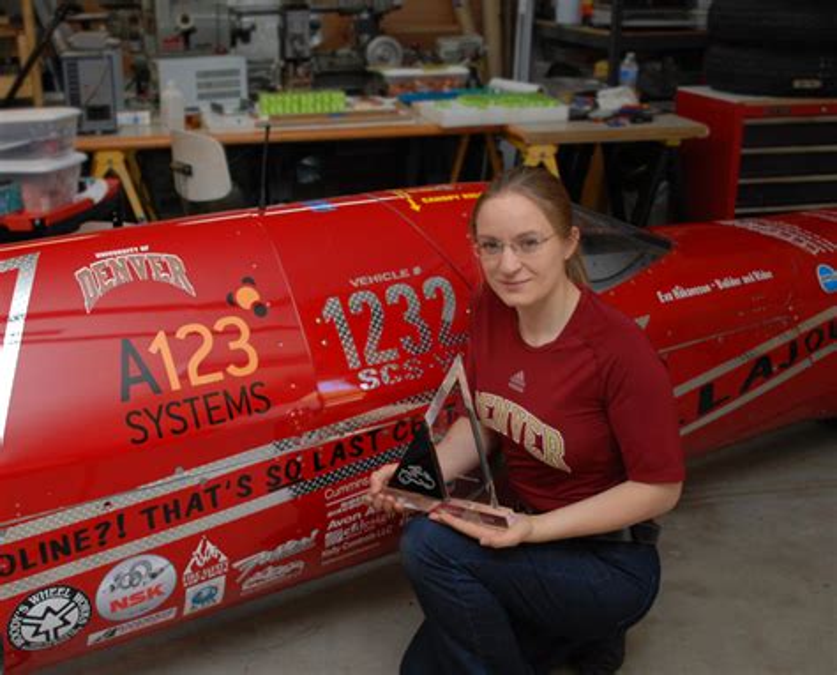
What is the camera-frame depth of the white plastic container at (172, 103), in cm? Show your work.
Edge pixels: (171, 80), (173, 130)
Physical span across the line of sight ≈ 20.1 cm
Apparent span = √((173 − 171)² + (130 − 80)²) = 50 px
Focal length ≈ 1010 px
Depth = focal length × physical span ÷ apparent span = 1010 × 20.1 ÷ 50 = 406.0 cm
